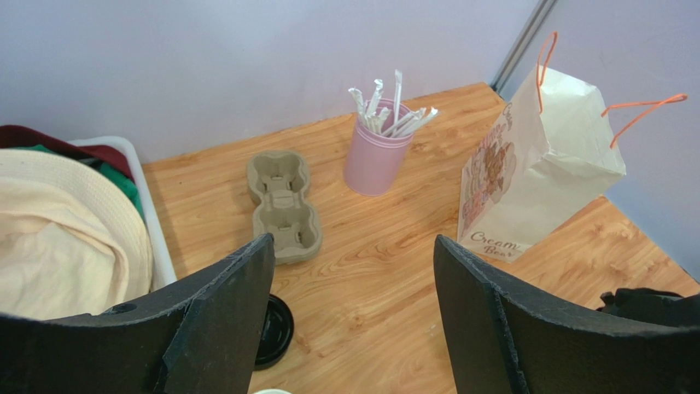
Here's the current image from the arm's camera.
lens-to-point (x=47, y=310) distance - 32 centimeters
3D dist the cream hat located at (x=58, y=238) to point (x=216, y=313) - 37 centimeters
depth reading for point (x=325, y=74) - 71 centimeters
